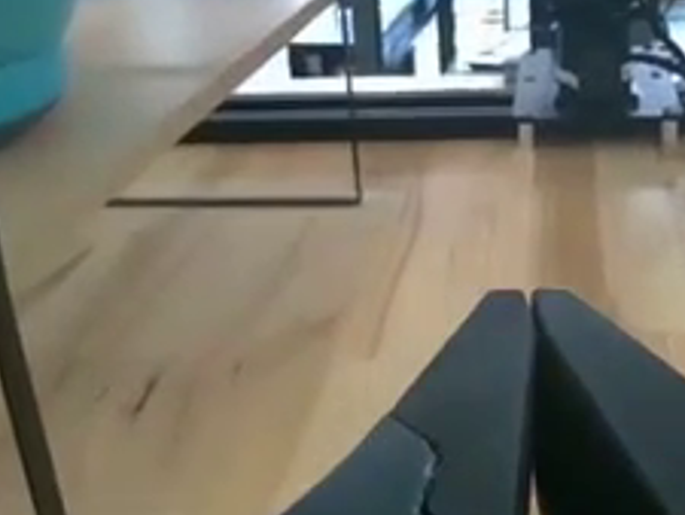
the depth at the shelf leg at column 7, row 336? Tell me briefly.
The depth of the shelf leg at column 7, row 336 is 260 mm.

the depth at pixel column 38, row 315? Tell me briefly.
The depth of pixel column 38, row 315 is 553 mm.

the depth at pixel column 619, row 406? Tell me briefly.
The depth of pixel column 619, row 406 is 76 mm.

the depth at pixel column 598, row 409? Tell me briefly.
The depth of pixel column 598, row 409 is 76 mm.

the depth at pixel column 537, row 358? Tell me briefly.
The depth of pixel column 537, row 358 is 87 mm.

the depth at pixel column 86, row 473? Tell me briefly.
The depth of pixel column 86, row 473 is 421 mm.

